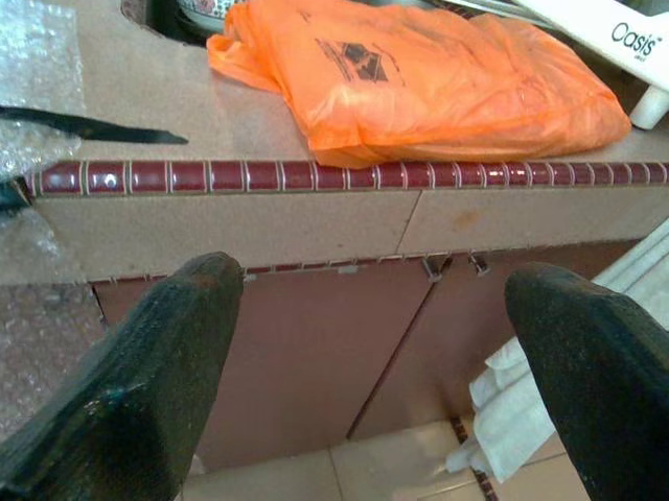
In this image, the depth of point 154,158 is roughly 8.9 in.
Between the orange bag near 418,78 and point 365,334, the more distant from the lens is point 365,334.
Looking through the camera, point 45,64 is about 9.4 in away.
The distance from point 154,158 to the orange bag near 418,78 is 6.3 in.
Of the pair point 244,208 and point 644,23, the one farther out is point 644,23.
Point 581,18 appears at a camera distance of 16.2 in.
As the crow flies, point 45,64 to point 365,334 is 15.8 in.
